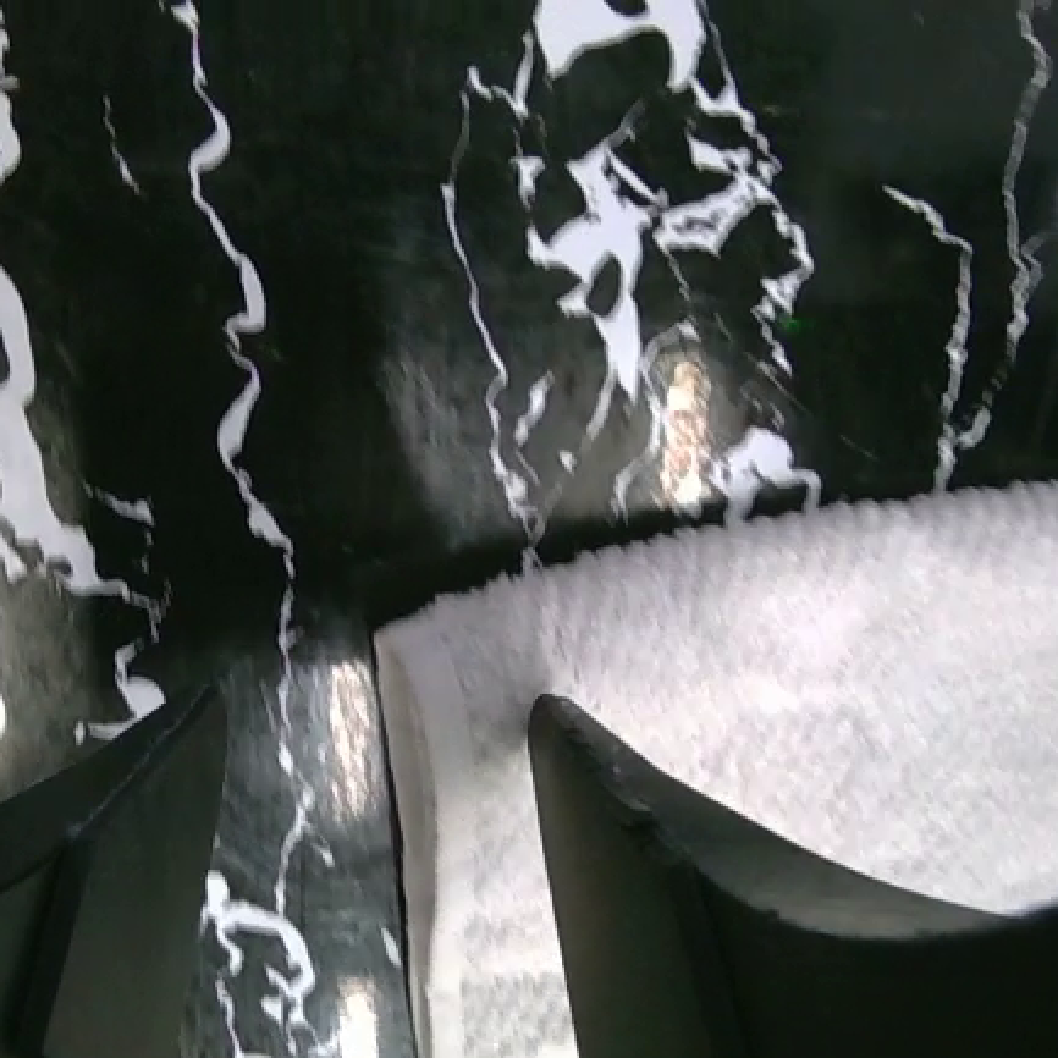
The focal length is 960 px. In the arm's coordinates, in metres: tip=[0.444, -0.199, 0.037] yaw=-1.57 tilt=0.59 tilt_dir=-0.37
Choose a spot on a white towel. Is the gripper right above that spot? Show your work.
White towel: pixel (919, 685)
Going straight down, the gripper lands at: (347, 662)
Gap right in the picture ≈ 0.114 m
Gap up in the picture ≈ -0.009 m
Picture right, in the arm's axes = (cos(yaw), sin(yaw)) = (cos(-1.57), sin(-1.57)) = (0.001, -1.000)
Picture up, in the arm's axes = (-sin(yaw), cos(yaw)) = (1.000, 0.001)
Move = gap right · picture right + gap up · picture up = 0.114 · (0.001, -1.000) + (-0.009) · (1.000, 0.001) = (-0.009, -0.114) m
Goal = tip + move = (0.444, -0.199) + (-0.009, -0.114) = (0.435, -0.313) m
Length of the move = √((-0.009)² + (-0.114)²) = 0.114 m
Lined up (within 0.02 m)? 0.114 ≥ 0.02, so no
